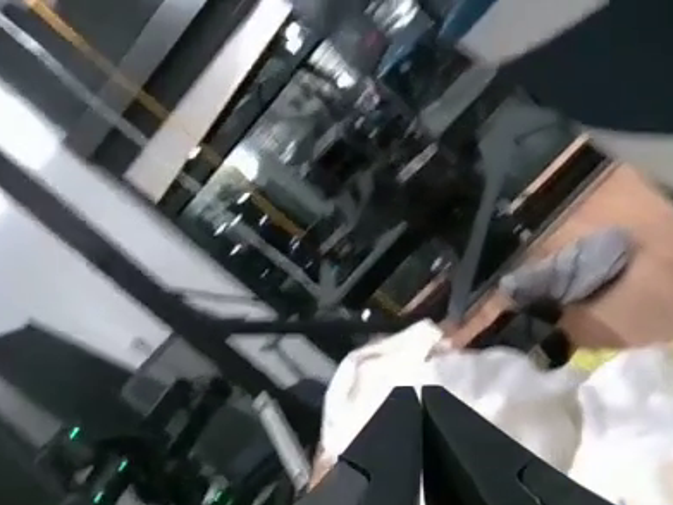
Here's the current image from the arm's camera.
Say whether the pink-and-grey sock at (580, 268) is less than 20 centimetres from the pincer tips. no
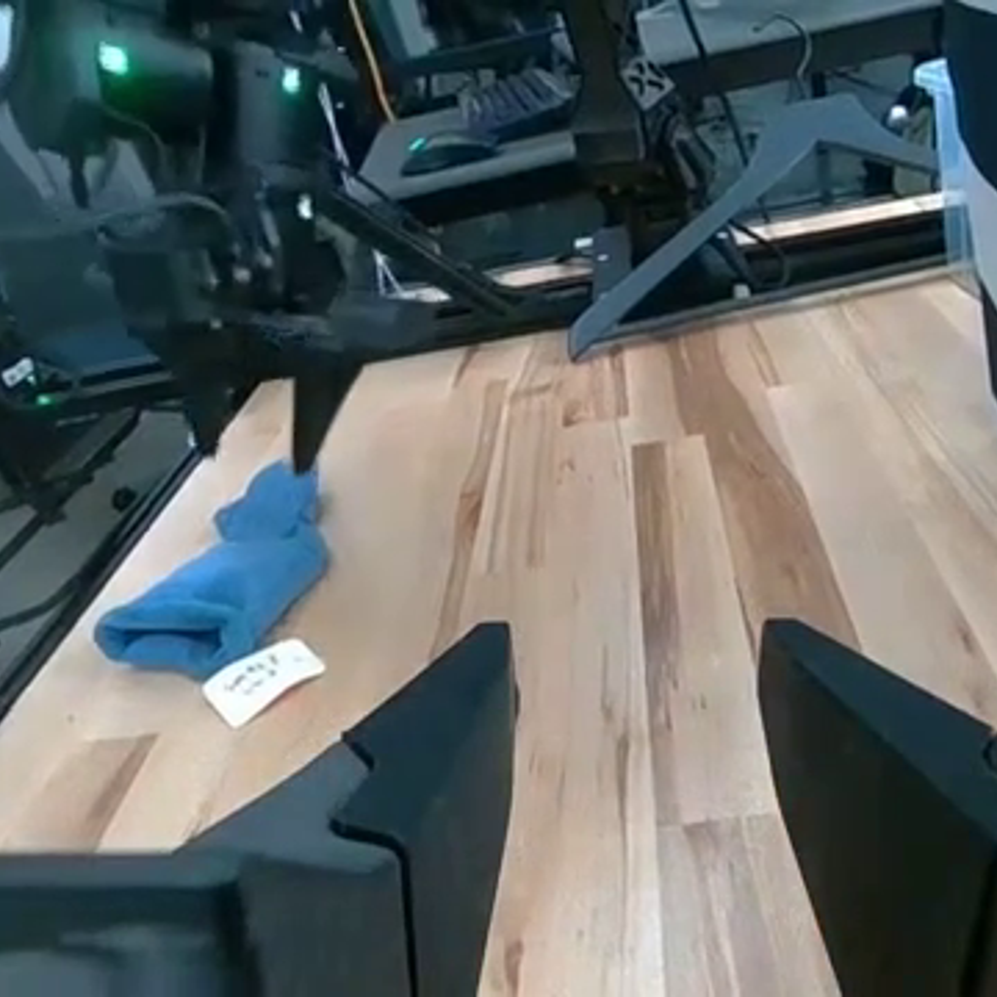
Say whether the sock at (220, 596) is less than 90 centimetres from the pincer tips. yes
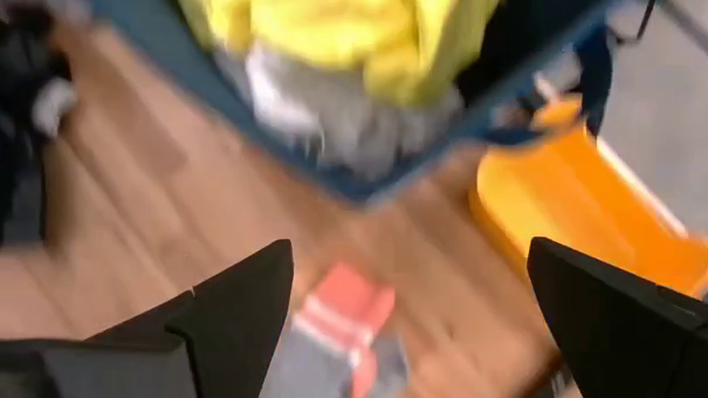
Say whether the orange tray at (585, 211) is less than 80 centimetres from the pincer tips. yes
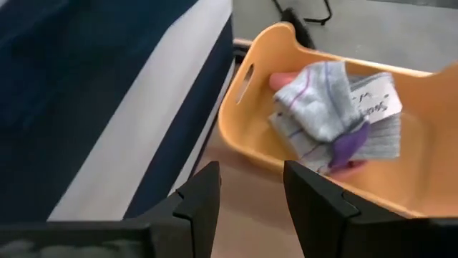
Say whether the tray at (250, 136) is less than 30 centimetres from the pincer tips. yes
